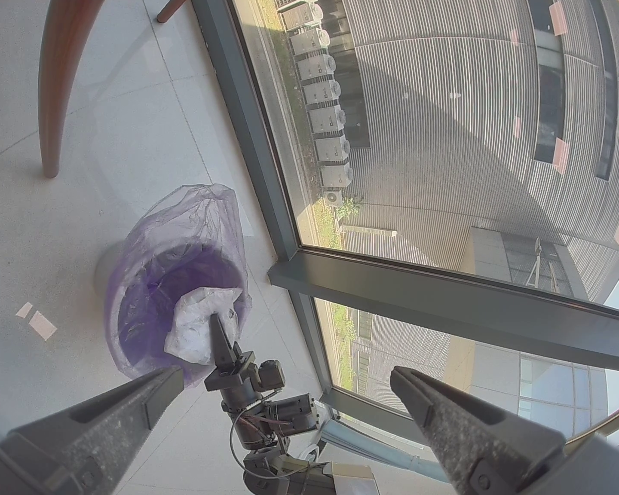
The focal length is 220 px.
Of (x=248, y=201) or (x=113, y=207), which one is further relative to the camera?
(x=248, y=201)

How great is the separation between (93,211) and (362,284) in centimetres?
66.7

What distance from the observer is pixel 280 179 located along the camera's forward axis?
2.230 feet

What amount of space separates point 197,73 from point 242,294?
0.531 m

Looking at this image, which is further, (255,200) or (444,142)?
(255,200)

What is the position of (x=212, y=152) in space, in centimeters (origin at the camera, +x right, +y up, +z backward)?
(-23.5, 24.2, -50.7)

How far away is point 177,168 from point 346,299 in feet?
1.826

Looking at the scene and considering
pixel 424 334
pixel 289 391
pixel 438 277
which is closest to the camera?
pixel 438 277

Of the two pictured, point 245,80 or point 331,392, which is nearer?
point 245,80

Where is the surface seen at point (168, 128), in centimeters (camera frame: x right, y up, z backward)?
(-29.4, 26.5, -39.4)

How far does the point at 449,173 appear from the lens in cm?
47.9

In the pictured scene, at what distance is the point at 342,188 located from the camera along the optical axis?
0.640 metres

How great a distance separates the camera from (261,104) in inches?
21.86

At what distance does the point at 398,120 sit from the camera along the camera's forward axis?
46.8cm

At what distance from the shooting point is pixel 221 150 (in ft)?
1.732

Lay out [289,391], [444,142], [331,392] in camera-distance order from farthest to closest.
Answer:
[331,392] → [289,391] → [444,142]

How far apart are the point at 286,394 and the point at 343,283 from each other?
880mm

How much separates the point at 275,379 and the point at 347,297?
0.387 meters

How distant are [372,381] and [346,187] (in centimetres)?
123.5

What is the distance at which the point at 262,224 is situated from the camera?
2.326 feet

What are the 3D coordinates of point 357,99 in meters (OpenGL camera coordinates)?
(0.120, 0.347, -0.478)

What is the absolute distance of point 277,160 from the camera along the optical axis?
2.132ft

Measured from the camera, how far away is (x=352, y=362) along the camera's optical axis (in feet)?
4.001
